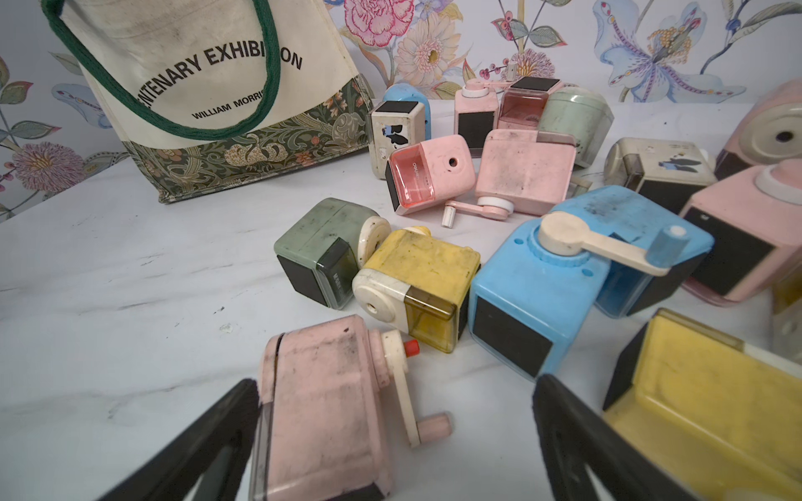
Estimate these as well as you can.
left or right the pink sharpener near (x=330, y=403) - left
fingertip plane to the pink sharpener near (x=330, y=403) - 2.6 centimetres
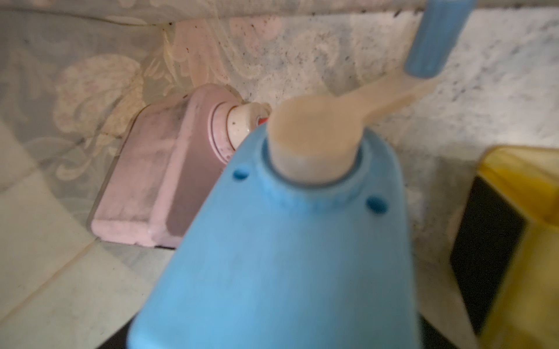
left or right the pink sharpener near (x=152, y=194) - left
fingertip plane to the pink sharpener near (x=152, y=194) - 1.0 centimetres
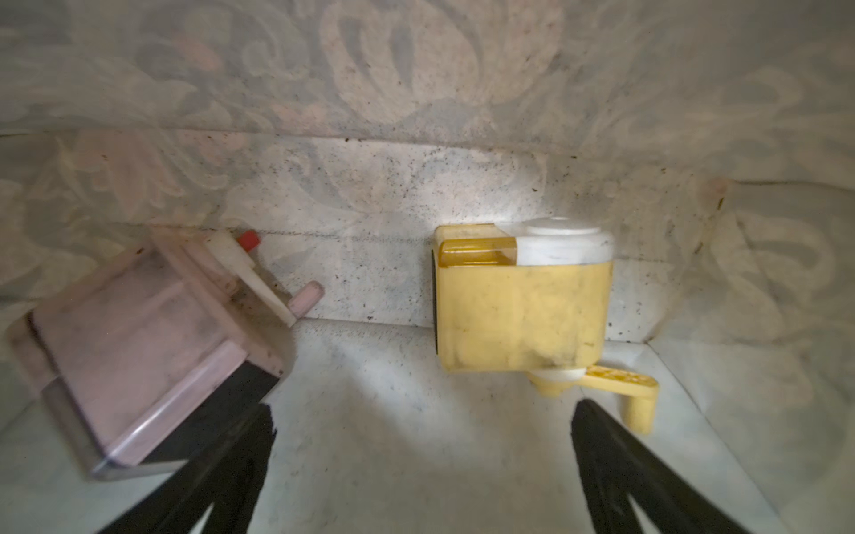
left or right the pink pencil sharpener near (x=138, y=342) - left
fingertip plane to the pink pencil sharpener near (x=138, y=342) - 2.6 centimetres
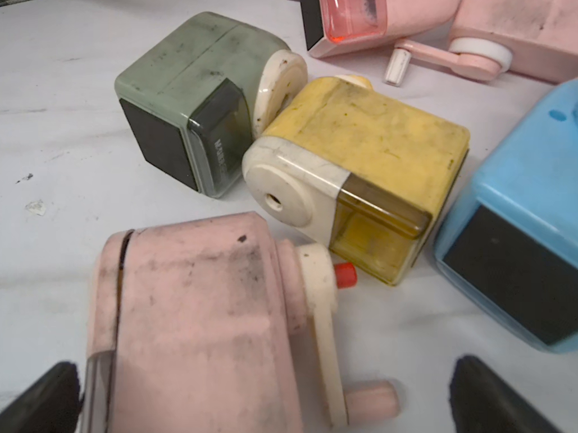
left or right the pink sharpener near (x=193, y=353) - left
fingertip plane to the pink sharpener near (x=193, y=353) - 1.1 centimetres
